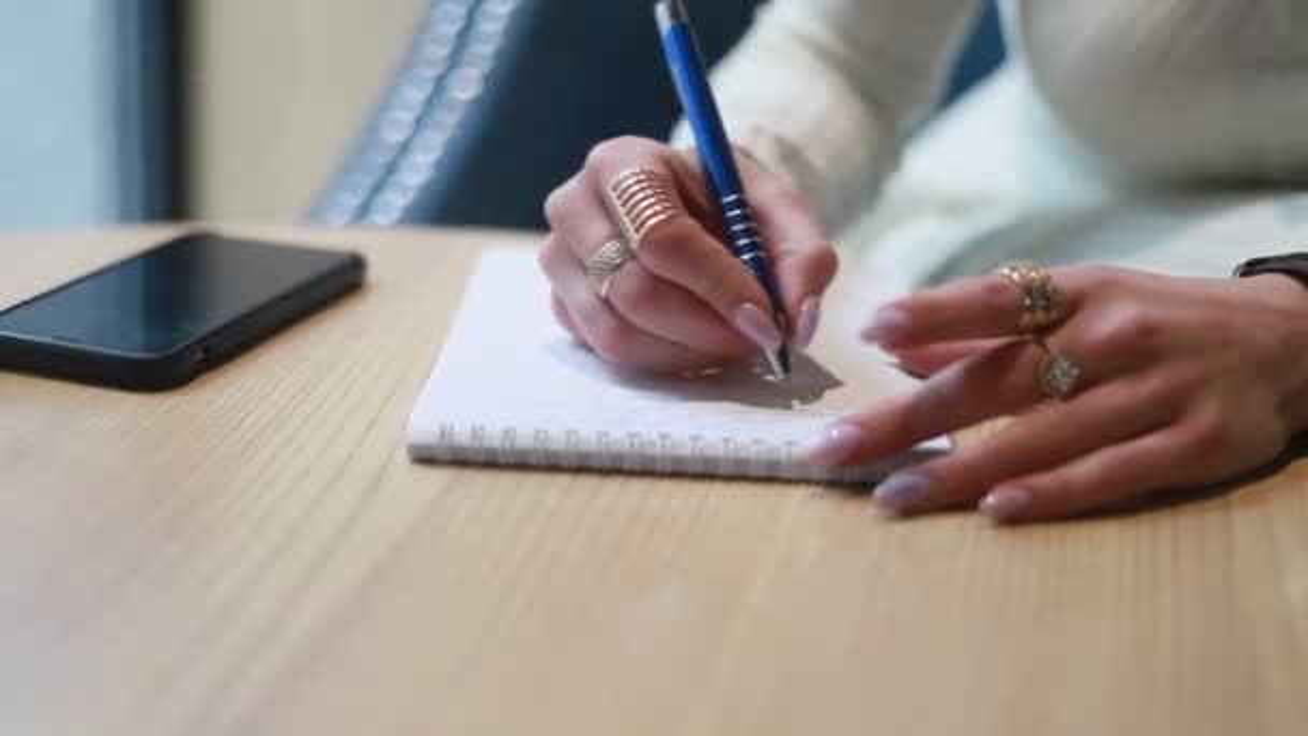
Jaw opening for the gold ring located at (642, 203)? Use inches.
0.9 in wide.

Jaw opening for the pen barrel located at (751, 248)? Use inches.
0.3 in wide.

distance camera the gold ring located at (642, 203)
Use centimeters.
About 69.2 cm from the camera.

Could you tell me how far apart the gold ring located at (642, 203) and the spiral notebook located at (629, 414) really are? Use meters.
roughly 0.068 m

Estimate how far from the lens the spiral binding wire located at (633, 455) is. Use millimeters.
Roughly 648 mm from the viewpoint.

